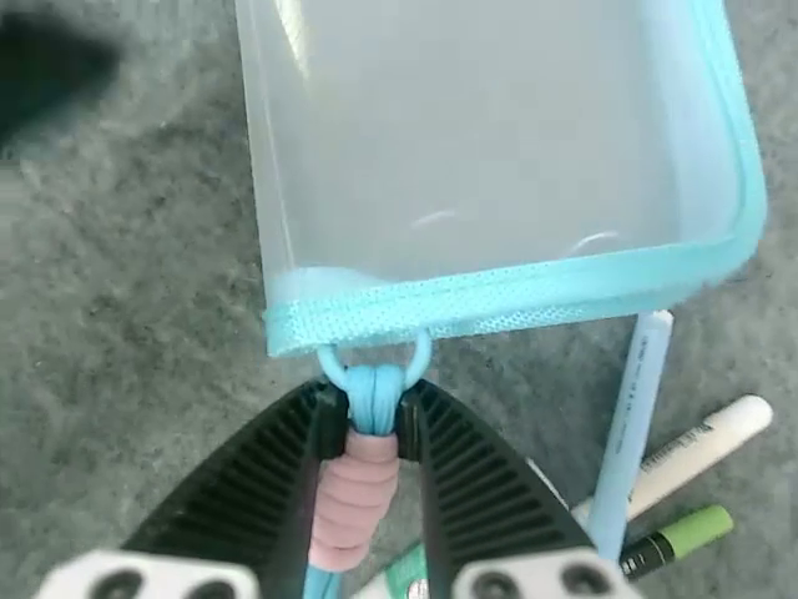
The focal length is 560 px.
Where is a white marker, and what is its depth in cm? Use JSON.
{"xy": [698, 451], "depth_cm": 18.7}
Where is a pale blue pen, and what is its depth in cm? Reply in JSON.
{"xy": [630, 424], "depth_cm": 17.9}
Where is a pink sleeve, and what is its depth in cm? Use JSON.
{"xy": [353, 493], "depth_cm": 12.9}
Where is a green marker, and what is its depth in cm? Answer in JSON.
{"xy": [680, 537], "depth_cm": 18.9}
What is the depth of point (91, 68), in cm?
16.9
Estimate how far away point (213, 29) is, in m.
0.17
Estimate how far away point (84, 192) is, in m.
0.17
